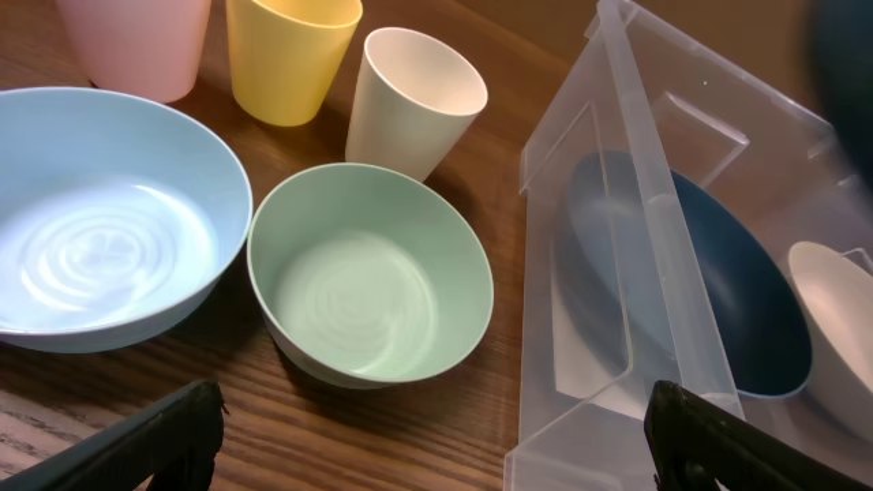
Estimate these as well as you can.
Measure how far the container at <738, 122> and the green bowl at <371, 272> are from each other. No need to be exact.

33 cm.

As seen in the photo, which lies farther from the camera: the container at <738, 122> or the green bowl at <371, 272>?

The container.

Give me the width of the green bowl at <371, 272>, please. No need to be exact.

11 cm.

